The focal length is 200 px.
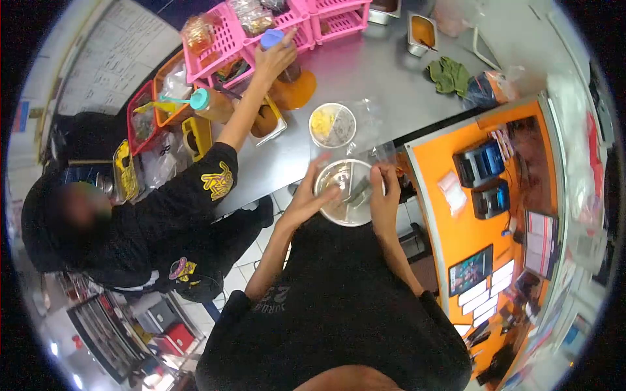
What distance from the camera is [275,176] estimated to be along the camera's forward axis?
636 millimetres

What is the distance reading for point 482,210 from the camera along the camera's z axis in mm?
527

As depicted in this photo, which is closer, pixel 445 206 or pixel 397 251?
pixel 397 251

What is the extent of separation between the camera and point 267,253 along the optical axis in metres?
0.378

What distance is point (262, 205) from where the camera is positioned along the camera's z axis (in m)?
1.515

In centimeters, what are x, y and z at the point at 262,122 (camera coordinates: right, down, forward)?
(-16.1, -22.6, 58.6)

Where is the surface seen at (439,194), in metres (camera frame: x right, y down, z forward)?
(0.410, 0.001, 0.568)

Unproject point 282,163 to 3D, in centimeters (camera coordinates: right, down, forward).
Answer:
(-10.1, -9.7, 62.7)

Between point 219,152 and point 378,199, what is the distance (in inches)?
12.99

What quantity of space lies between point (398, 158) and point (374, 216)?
0.440 metres

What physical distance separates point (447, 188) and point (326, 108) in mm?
464

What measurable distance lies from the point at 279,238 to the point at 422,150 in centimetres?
50.7

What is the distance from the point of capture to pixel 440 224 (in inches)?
22.70

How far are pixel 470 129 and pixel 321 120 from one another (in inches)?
21.33

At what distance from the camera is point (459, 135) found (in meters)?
0.538

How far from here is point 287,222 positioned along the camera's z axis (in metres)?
0.367

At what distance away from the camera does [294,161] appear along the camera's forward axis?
62.6cm

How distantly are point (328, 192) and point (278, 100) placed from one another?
1.374 ft

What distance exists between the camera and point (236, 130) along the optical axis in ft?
1.266
